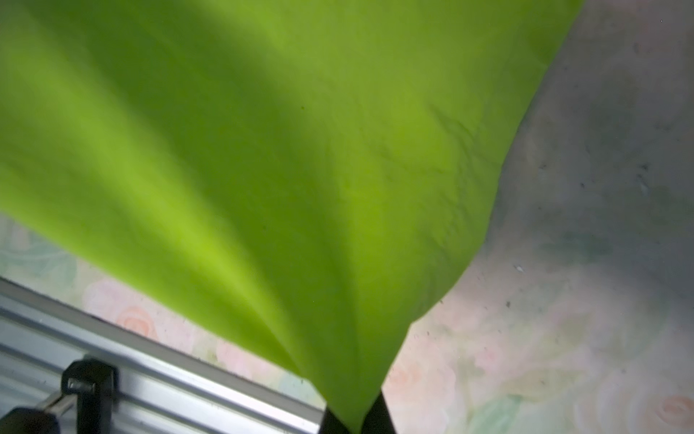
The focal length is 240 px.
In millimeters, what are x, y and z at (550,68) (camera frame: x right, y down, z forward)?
(105, -79, 131)

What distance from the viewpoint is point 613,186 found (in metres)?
0.142

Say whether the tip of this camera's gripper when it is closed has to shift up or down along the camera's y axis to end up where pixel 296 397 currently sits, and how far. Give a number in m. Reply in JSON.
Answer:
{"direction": "down", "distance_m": 0.068}

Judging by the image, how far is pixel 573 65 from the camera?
130mm

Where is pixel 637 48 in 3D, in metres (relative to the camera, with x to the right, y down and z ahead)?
(0.147, -0.087, 0.127)

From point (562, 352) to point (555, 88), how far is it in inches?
6.23

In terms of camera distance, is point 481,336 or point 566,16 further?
point 481,336

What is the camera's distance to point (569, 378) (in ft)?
0.561

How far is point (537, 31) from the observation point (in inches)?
5.04

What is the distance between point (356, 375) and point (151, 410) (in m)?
0.208

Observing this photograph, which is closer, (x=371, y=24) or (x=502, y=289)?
(x=371, y=24)

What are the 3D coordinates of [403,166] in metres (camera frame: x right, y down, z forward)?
(0.029, -0.032, 0.142)

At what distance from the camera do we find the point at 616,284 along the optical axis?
15.5 centimetres

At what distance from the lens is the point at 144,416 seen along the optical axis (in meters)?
0.189

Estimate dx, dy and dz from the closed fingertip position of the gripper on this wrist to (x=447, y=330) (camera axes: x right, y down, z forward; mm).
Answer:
(64, 15, 71)

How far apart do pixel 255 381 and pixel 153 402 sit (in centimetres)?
8.3

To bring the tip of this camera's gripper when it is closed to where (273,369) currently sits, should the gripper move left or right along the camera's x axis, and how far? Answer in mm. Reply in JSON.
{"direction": "left", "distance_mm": 56}

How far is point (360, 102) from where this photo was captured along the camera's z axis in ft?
0.444

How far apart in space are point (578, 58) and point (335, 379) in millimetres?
187

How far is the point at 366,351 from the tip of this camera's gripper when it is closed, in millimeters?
25

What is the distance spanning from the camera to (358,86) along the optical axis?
0.439ft

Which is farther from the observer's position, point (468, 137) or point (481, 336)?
point (481, 336)

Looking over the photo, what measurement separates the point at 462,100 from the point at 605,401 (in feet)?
0.727

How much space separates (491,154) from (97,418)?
0.311 metres

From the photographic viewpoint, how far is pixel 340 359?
0.390 feet
